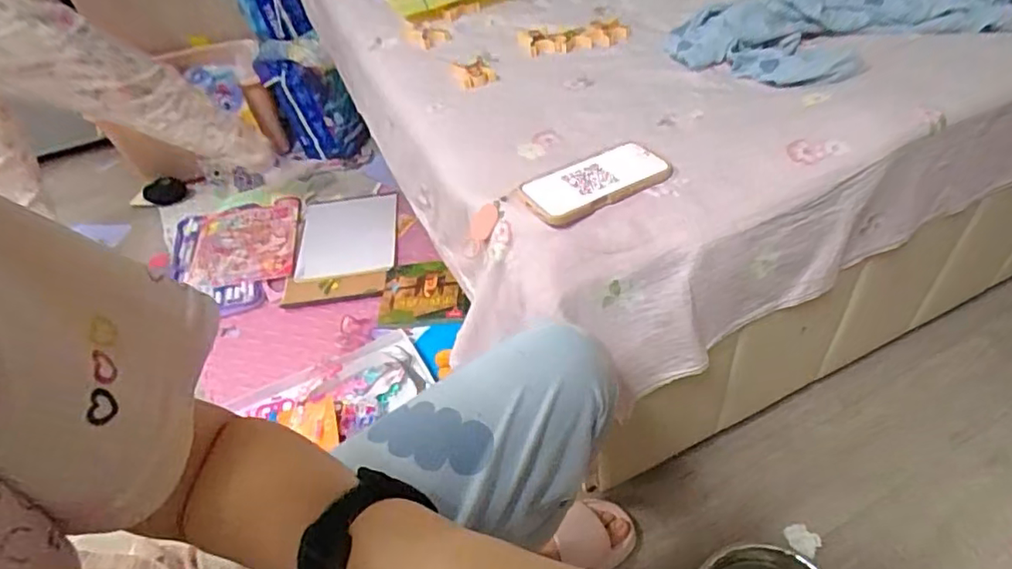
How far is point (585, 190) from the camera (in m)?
0.610
